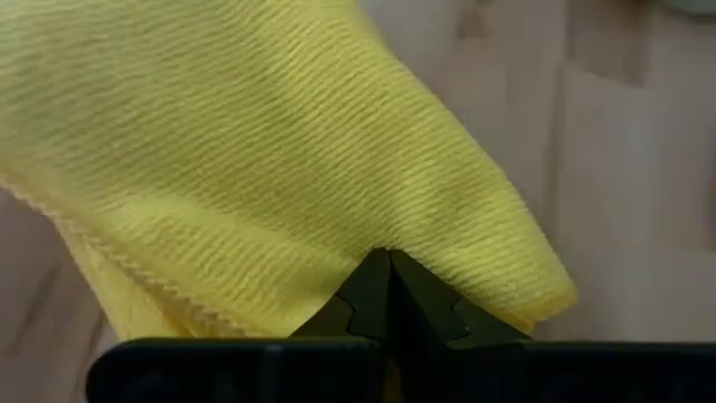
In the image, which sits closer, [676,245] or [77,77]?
[77,77]

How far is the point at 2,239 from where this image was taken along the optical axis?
99mm

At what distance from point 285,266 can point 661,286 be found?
13.8 centimetres

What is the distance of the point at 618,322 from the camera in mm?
128

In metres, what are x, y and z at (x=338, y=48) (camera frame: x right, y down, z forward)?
(-0.006, -0.044, 0.102)

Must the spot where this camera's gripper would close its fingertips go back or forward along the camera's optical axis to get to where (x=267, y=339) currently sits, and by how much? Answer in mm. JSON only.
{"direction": "back", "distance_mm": 73}

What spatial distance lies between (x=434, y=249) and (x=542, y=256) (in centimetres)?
3.0

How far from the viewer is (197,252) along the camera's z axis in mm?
95

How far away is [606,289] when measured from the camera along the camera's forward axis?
13.0 cm

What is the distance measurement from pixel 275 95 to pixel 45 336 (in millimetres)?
90

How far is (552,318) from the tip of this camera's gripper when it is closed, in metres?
0.061

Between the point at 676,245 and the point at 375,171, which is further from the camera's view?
the point at 676,245

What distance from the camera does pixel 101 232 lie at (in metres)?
0.093

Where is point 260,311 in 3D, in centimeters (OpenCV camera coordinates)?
(-2.7, 2.9, 9.7)

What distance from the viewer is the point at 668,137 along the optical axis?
0.483 feet

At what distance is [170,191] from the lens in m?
0.098

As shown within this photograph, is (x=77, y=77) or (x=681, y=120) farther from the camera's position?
(x=681, y=120)

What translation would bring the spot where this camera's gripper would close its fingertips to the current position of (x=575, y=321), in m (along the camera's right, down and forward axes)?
(0.065, 0.022, 0.016)

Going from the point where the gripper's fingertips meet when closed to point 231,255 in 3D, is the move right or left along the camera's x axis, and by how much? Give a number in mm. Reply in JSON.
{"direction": "left", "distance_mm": 45}

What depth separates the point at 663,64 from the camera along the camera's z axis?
0.154 metres

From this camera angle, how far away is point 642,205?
13.9 cm

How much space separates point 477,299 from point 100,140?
109mm

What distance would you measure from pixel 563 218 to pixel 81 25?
0.526 ft

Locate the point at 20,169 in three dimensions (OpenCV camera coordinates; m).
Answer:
(-0.085, -0.009, 0.090)

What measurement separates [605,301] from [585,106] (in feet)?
0.246
